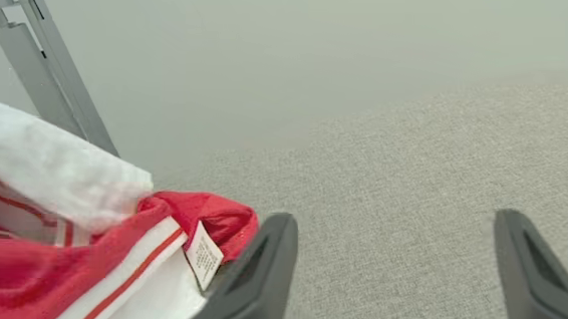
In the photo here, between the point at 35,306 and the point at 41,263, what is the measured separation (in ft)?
0.064

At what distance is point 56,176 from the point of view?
0.881ft

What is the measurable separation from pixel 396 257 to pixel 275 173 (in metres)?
0.147

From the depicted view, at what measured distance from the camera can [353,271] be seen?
0.272m

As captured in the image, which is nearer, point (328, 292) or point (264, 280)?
point (264, 280)

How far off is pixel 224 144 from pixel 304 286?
21.65 inches

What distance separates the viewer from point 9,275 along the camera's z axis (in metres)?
0.243

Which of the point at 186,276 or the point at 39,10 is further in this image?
the point at 39,10

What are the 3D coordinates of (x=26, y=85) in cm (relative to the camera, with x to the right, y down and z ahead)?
(-34.6, -9.9, 75.8)

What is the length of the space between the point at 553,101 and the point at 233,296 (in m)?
0.410

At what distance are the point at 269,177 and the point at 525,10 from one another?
571 millimetres

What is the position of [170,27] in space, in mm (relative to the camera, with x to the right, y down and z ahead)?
(-150, -179, 727)

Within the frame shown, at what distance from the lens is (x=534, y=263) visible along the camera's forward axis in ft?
0.276

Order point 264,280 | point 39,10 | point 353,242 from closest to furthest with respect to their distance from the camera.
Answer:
point 264,280 < point 353,242 < point 39,10

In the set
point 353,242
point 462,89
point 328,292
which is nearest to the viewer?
point 328,292

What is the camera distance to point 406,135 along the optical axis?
15.85 inches

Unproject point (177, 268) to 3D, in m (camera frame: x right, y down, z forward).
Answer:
(-0.057, 0.060, 0.285)

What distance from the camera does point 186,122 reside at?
789 millimetres

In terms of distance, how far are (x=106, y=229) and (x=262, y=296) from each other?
8.53 inches

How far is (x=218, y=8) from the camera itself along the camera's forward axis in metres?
0.719

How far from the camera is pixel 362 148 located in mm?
399

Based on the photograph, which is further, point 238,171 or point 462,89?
point 462,89

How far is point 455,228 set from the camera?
0.282 meters
